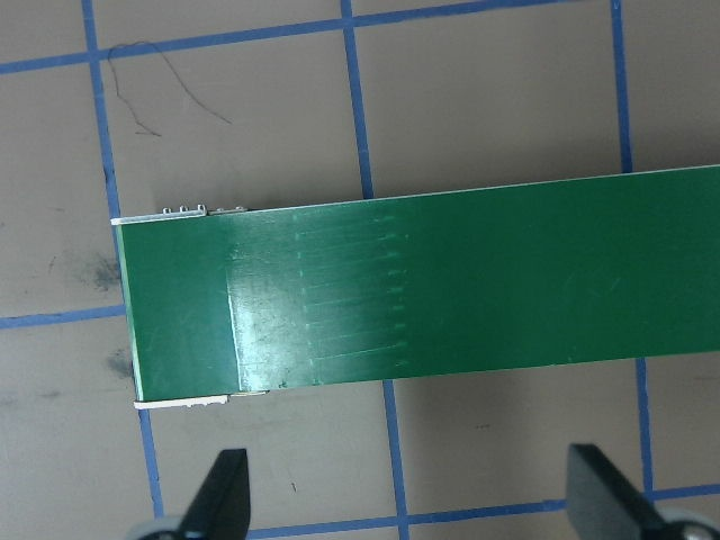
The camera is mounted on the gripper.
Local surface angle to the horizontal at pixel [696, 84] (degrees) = 0
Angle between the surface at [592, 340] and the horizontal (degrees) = 1
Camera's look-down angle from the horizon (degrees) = 85
